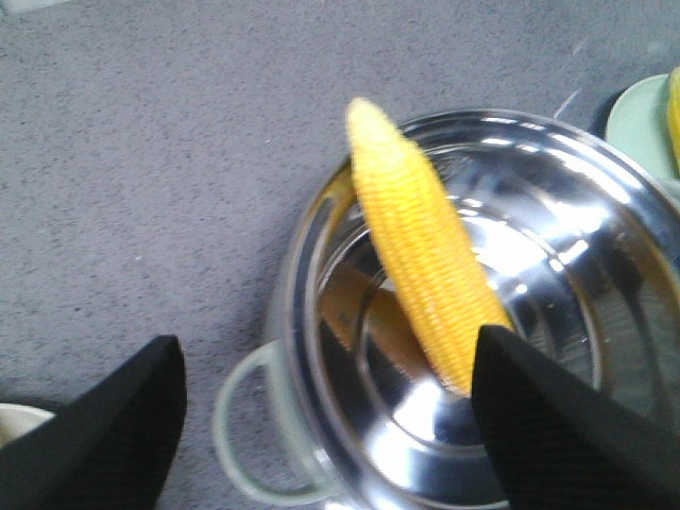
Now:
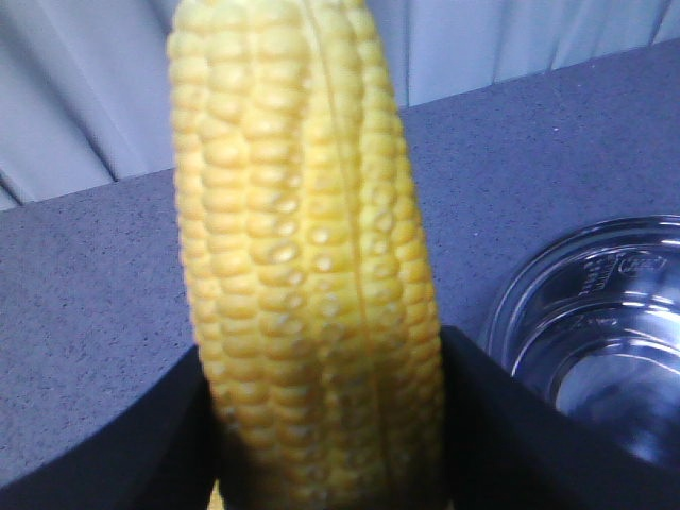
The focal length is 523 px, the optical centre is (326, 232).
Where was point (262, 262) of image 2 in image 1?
moved
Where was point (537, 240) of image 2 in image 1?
[335, 143]
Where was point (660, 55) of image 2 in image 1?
out of view
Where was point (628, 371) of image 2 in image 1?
hidden
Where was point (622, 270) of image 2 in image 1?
hidden
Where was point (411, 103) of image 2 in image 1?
out of view
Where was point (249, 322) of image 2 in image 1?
moved
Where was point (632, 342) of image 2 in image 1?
hidden
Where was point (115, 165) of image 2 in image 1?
out of view
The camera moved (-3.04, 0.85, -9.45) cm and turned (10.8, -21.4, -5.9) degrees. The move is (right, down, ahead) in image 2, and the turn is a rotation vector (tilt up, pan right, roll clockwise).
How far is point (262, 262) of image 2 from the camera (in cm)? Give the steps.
In image 1: it moved, so can't triangulate
Depth by eye ≈ 8.8 cm
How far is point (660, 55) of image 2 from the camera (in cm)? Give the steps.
In image 1: out of view, so can't triangulate
Depth by eye ≈ 62.2 cm
